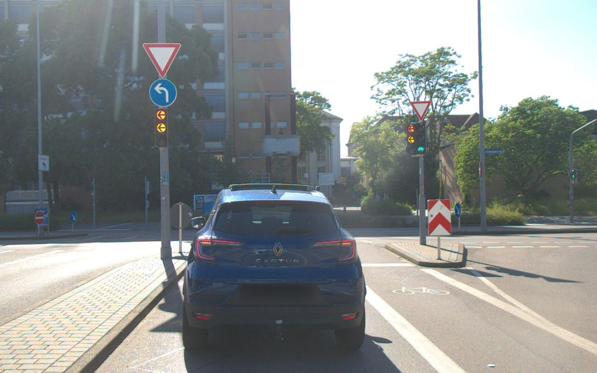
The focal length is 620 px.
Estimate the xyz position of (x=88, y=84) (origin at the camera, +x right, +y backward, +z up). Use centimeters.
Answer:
(-1876, -5524, 869)

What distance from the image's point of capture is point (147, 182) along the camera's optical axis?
52220 millimetres

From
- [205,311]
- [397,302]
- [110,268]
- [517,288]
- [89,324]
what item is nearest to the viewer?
[205,311]

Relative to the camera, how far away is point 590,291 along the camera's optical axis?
10.0 metres

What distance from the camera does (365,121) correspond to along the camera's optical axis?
79957 mm

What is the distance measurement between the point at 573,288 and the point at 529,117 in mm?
36711

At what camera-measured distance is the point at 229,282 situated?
18.3 feet

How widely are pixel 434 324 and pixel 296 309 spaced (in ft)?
8.14

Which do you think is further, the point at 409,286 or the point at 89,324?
the point at 409,286

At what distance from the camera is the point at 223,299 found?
5629mm

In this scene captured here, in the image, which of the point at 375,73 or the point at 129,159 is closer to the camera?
the point at 129,159

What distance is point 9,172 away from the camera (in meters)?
45.9

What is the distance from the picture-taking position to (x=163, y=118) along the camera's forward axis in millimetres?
53703

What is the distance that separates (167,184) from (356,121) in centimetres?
3282

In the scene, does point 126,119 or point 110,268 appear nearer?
point 110,268

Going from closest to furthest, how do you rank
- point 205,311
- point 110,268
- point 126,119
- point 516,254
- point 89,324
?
point 205,311 → point 89,324 → point 110,268 → point 516,254 → point 126,119

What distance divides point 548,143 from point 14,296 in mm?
39656

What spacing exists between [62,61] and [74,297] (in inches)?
1838

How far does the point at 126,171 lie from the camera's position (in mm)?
49979

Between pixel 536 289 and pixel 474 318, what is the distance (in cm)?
289

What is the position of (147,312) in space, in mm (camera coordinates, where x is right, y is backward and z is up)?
(-1874, -7673, -1491)

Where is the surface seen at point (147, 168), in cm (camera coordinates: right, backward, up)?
(-1523, -6224, 172)

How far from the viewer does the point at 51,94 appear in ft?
164
